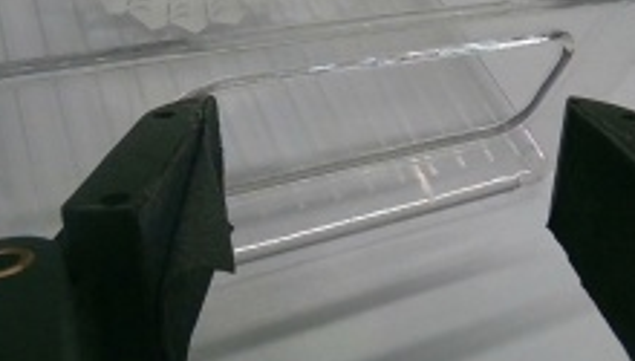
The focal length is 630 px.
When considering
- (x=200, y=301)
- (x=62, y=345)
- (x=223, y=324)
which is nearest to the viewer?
(x=62, y=345)

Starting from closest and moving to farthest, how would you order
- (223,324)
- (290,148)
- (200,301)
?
(200,301) < (223,324) < (290,148)

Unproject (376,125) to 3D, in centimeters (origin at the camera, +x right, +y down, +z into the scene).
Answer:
(1.8, -1.6, 18.7)

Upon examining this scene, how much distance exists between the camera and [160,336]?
8.2 cm

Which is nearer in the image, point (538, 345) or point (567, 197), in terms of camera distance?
point (567, 197)

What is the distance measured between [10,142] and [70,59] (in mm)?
18

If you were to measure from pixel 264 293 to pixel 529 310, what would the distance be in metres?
0.07

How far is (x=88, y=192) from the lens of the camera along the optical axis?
79 mm

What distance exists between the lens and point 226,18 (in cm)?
19.9

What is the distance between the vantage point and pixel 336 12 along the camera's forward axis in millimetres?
213

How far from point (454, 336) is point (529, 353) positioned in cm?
2.0

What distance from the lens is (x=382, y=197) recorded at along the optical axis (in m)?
0.17

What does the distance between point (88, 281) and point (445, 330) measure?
9.8 cm

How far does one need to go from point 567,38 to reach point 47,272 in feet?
0.34

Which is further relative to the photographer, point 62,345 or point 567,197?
point 567,197

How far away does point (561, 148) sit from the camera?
0.342 feet

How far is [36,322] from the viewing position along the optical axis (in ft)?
0.22

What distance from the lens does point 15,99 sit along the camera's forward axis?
86 mm

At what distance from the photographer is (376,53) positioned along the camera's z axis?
107mm

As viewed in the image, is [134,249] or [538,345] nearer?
[134,249]

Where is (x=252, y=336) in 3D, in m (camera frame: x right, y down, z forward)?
(-0.014, 0.035, 0.142)

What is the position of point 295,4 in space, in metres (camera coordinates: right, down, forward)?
(-0.007, -0.059, 0.212)
